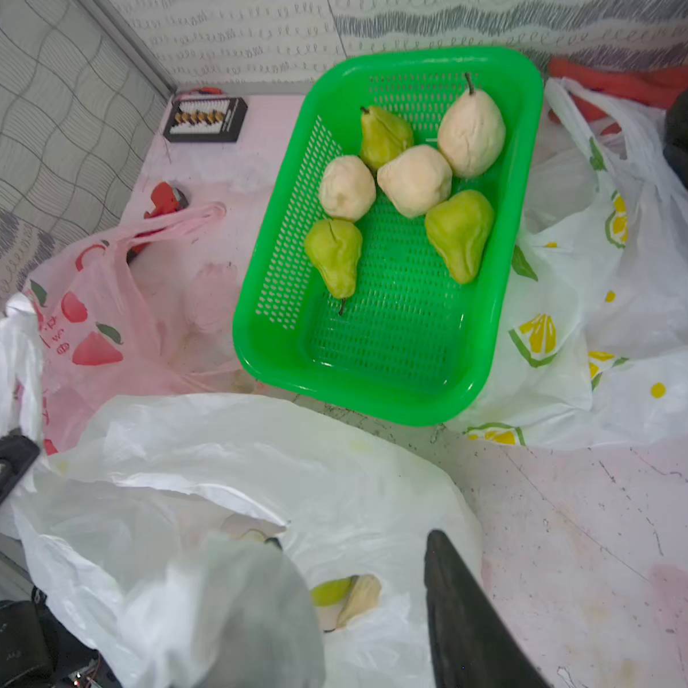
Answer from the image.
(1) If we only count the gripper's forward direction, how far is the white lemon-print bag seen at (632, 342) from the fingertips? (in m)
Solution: 0.238
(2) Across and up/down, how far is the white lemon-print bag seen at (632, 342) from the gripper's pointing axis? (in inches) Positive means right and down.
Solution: [+9.6, +2.6]
